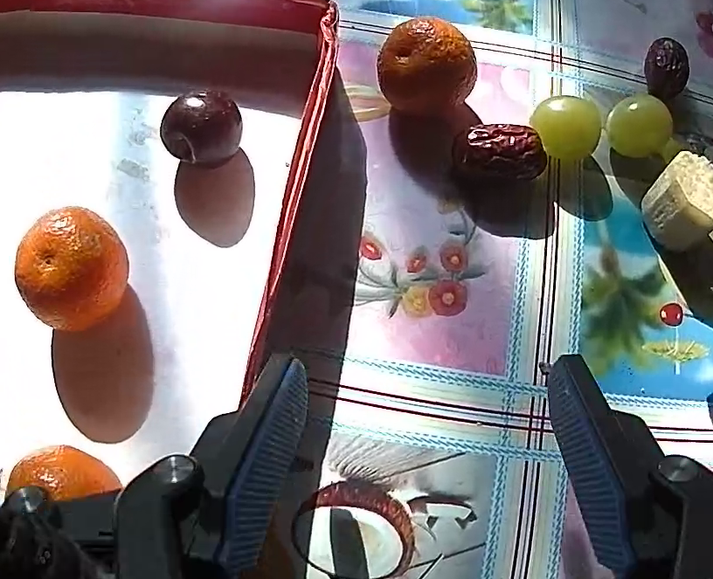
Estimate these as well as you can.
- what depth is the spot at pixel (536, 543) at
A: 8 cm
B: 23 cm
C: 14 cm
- C
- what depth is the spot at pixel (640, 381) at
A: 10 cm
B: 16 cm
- B
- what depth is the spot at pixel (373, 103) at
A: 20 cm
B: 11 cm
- A
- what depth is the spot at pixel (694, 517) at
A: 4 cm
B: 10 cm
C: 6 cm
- C
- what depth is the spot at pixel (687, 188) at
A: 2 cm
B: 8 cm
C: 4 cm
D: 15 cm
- D
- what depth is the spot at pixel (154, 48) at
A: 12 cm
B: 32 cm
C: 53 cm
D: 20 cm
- D
